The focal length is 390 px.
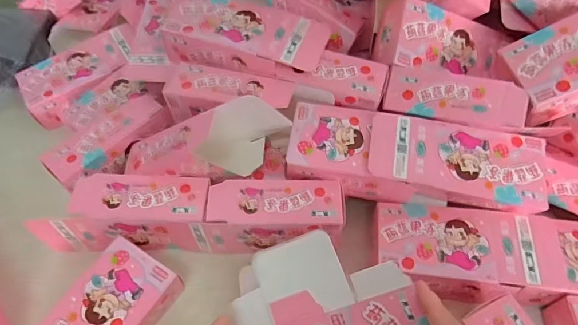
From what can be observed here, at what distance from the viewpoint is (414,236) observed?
367 millimetres

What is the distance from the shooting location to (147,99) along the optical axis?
436mm

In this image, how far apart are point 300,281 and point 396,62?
231 mm

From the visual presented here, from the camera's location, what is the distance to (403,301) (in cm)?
28.5

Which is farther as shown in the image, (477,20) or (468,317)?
(477,20)

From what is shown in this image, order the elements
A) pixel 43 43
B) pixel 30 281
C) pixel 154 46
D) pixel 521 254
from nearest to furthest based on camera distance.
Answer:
pixel 521 254
pixel 30 281
pixel 154 46
pixel 43 43

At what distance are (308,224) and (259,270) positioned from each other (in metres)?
0.062

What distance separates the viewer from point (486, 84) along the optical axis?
1.201 ft

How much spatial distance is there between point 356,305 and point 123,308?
0.643 feet

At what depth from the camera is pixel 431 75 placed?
0.386m

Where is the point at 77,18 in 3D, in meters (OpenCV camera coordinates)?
(-0.304, -0.207, 0.561)

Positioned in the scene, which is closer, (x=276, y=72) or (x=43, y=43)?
(x=276, y=72)

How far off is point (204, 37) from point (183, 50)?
0.096ft

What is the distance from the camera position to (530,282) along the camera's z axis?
34.3cm

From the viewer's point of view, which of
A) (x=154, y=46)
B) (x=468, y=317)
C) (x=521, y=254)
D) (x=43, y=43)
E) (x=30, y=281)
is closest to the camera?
(x=468, y=317)

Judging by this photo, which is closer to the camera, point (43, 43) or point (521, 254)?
point (521, 254)

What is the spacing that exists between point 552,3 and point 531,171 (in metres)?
0.163

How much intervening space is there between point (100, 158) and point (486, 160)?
37.5 centimetres

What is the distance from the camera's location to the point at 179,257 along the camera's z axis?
0.405m

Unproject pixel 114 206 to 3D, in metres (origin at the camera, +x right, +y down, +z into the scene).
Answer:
(-0.161, 0.040, 0.360)

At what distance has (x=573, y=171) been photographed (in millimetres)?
377

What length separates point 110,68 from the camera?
1.616 ft

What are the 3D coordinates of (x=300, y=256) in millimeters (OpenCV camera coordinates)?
(9, 75, 311)
